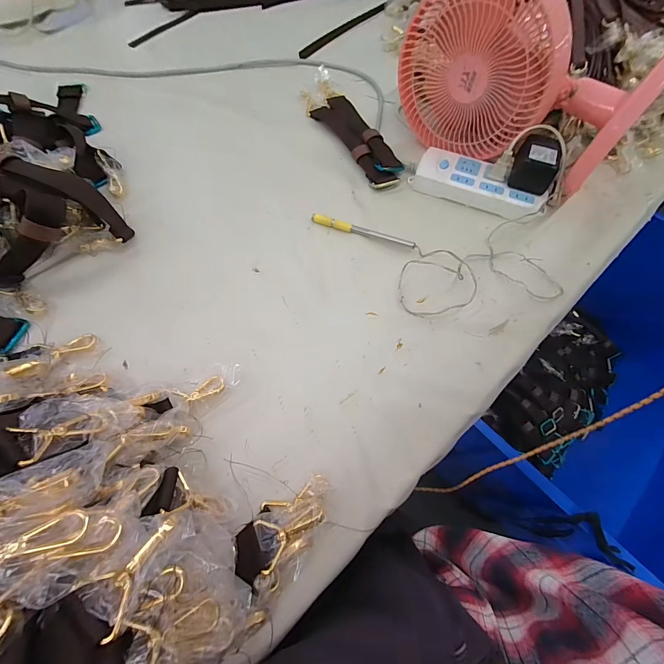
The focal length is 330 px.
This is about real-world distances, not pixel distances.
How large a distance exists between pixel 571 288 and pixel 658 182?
30.0 cm

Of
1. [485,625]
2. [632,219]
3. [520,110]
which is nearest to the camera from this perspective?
[485,625]

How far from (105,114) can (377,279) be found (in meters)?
0.56

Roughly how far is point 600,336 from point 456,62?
0.98 m

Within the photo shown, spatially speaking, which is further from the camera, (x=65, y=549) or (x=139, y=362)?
(x=139, y=362)

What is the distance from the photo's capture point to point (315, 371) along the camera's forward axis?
0.36 metres

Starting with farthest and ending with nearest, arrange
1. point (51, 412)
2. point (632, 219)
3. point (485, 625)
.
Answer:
point (632, 219) → point (51, 412) → point (485, 625)

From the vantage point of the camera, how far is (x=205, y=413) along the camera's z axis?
33.8cm

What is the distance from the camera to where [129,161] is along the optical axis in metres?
0.51

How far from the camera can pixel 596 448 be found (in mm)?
1086

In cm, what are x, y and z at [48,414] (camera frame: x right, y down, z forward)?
(-21.6, 6.3, 24.8)

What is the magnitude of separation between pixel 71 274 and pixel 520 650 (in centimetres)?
56.2

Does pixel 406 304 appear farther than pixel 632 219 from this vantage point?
No

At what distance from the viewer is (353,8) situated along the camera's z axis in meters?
0.75

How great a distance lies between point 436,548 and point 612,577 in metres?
0.15

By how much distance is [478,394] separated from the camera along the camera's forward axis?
0.35m

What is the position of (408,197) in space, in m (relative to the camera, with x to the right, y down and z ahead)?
(0.116, -0.203, 0.492)

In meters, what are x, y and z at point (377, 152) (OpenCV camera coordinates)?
(0.070, -0.279, 0.510)

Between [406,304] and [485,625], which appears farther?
[406,304]

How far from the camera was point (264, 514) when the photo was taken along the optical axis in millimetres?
296

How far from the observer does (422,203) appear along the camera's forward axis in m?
0.48

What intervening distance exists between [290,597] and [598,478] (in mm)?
1254

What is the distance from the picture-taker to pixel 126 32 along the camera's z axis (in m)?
0.68
